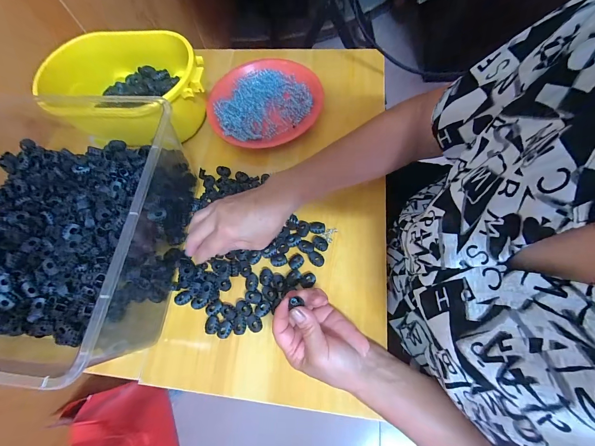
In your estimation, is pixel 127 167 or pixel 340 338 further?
pixel 127 167

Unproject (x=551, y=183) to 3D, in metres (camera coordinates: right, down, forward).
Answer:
(0.158, -0.024, 0.168)

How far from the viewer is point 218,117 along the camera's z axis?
459mm

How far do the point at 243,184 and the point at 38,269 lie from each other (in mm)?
283

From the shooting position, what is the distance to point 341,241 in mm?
381

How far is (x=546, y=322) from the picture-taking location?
171 mm

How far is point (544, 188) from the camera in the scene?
171mm

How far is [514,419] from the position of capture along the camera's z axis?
0.19 metres

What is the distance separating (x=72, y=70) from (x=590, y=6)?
642 mm

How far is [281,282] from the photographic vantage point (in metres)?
0.36

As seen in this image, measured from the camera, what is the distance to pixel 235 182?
1.389 feet

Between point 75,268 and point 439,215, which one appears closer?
point 439,215

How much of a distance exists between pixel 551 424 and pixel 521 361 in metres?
0.04

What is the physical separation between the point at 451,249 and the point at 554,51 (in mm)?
157

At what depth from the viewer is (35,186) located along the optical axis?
15.55 inches

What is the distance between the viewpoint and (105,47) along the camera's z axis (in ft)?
1.46

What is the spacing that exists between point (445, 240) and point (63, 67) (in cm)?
62.0

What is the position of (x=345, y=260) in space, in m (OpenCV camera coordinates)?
(0.067, 0.051, 0.373)

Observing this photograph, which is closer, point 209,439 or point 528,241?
point 528,241

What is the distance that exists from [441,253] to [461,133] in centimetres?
12.8

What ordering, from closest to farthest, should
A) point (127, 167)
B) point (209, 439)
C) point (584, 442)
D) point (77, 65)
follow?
point (584, 442) < point (127, 167) < point (77, 65) < point (209, 439)

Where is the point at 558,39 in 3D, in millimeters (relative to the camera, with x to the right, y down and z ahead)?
(180, -127, 188)

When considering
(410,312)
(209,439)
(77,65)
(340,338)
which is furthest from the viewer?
(209,439)
